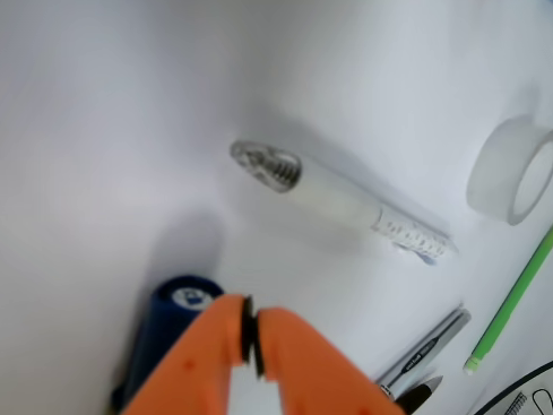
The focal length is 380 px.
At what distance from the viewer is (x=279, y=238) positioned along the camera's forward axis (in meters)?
0.10

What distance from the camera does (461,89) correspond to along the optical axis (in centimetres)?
13.4

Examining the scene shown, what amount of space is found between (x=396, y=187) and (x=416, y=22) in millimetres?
51

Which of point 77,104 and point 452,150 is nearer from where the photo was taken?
point 77,104

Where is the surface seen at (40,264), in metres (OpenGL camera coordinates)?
(-0.041, -0.010, -0.070)

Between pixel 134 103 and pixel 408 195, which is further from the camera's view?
pixel 408 195

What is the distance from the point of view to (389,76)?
0.11 m

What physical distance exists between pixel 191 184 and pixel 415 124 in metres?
0.08

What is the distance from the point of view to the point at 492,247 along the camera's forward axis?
8.82 inches

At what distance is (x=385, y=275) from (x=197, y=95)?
10.9 cm

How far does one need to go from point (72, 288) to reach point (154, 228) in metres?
0.02

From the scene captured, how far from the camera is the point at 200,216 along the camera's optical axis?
0.09 metres

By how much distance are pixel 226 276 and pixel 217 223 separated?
0.02 meters

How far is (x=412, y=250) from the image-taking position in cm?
14.4

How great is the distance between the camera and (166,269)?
0.09 m

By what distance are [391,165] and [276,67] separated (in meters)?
0.06

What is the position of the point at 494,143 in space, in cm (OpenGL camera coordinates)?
(9.2, 2.7, -16.1)

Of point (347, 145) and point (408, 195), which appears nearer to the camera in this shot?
point (347, 145)

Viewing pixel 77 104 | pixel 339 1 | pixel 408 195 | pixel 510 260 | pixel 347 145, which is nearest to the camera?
pixel 77 104

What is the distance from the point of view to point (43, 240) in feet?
0.22

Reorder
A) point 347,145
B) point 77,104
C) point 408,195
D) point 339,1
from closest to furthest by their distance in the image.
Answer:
point 77,104
point 339,1
point 347,145
point 408,195

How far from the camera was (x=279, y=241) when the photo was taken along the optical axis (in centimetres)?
10.6

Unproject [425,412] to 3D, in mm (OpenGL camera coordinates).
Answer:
(109, -149, -276)
